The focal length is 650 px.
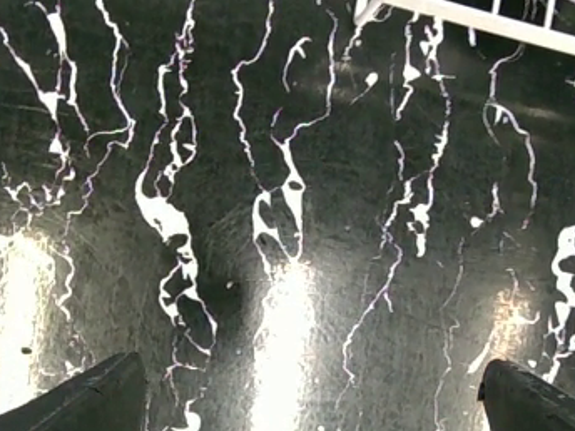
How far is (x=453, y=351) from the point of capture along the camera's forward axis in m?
0.331

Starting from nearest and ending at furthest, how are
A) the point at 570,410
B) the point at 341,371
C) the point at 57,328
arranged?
the point at 570,410 < the point at 57,328 < the point at 341,371

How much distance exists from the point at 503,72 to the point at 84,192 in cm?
21.8

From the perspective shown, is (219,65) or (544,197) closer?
(219,65)

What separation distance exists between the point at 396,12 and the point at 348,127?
0.063m

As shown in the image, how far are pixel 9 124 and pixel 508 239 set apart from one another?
0.248 m

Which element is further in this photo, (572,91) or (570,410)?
(572,91)

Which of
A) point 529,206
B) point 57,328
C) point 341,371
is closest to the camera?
point 57,328

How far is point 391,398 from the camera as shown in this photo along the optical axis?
32.4 centimetres

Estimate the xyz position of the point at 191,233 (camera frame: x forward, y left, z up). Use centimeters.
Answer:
(31.0, 4.5, -0.9)

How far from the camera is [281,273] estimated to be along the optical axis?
317 millimetres

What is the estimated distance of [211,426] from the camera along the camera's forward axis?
1.007 ft

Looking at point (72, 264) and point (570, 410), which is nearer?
point (570, 410)

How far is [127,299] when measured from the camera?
0.994 feet

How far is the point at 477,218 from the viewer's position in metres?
0.337

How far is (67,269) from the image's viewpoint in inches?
11.77

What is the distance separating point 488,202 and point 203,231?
14.8 centimetres

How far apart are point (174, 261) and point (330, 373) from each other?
0.308 ft

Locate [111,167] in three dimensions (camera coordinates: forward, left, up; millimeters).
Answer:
(305, 80, 21)

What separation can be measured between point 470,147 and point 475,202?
2.9cm

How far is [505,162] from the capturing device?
0.341 meters

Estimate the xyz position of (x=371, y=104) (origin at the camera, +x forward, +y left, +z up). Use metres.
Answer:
(0.329, -0.042, 0.054)

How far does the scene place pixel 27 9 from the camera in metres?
0.302
